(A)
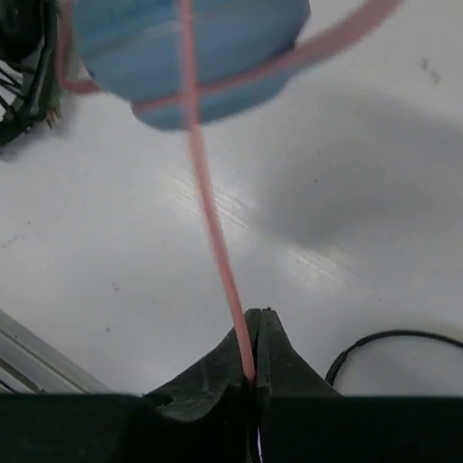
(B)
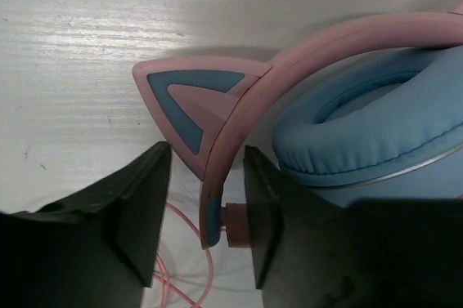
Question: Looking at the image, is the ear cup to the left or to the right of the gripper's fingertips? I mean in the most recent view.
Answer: right

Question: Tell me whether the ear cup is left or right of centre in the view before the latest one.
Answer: left

